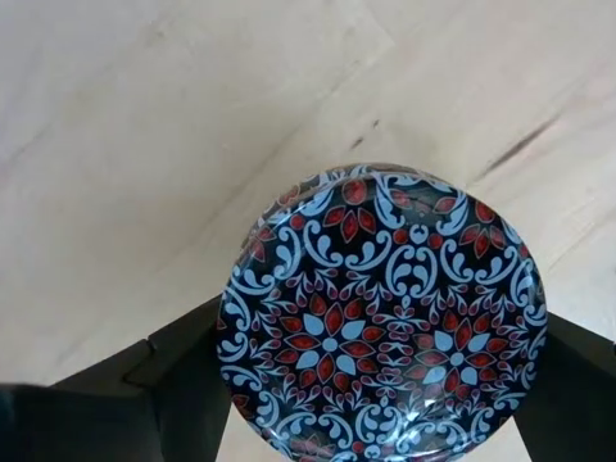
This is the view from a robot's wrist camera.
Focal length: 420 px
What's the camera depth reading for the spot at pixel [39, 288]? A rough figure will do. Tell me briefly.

It's 5 inches away.

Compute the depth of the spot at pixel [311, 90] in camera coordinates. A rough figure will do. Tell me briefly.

5 inches from the camera.

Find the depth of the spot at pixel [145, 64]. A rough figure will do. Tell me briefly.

I'd estimate 4 inches.

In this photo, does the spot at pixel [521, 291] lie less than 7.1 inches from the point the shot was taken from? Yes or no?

Yes.

